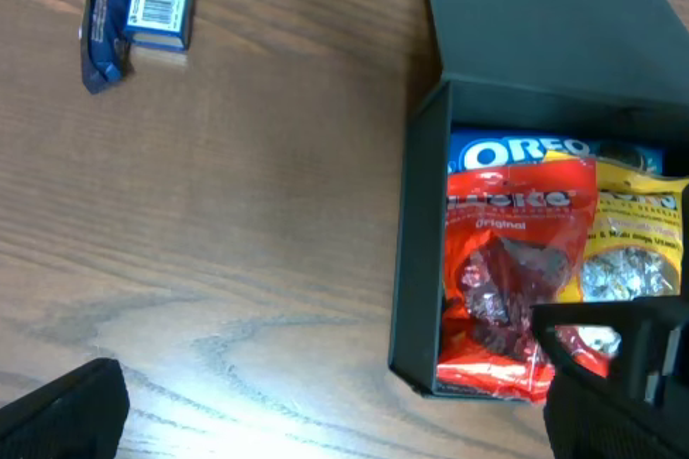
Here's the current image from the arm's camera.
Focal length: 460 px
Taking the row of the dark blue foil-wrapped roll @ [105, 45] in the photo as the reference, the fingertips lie below it.
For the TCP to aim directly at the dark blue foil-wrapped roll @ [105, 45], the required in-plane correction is 14.9cm to the left and 4.6cm up.
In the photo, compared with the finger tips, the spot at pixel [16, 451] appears lower.
